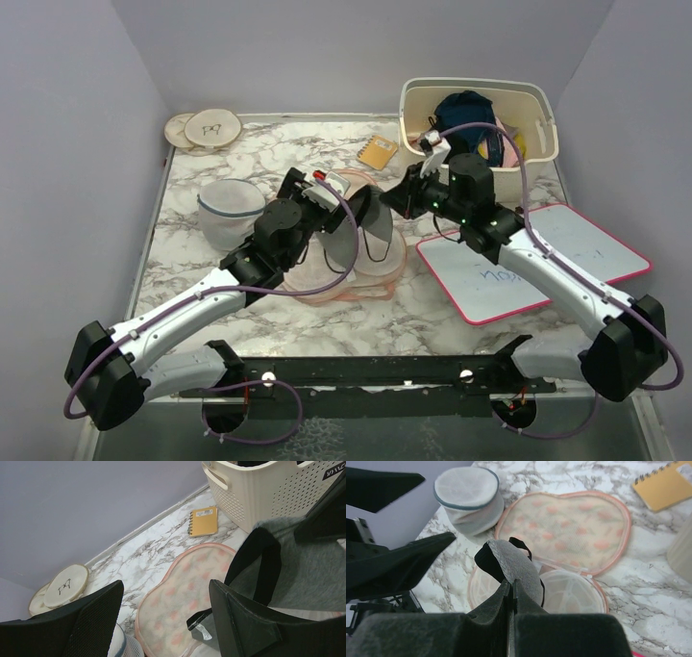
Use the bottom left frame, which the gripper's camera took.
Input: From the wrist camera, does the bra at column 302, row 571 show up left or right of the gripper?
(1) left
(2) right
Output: (2) right
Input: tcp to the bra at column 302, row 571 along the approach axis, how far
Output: 0.6in
